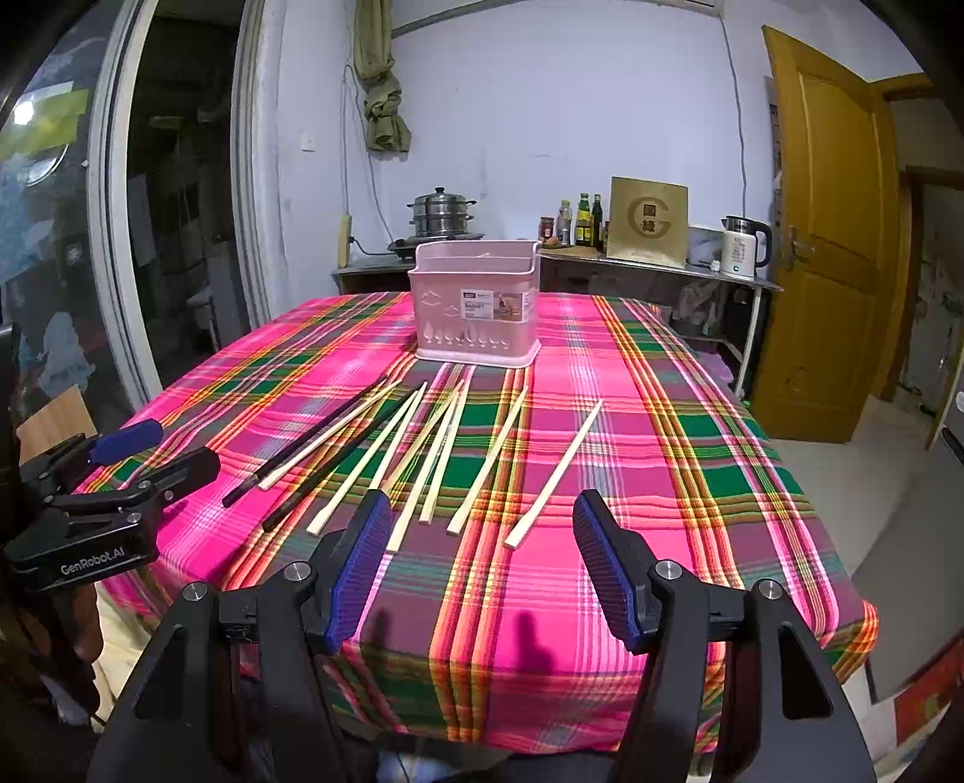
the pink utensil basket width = 14.3 centimeters
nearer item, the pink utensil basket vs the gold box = The pink utensil basket
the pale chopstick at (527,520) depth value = 21.9 centimeters
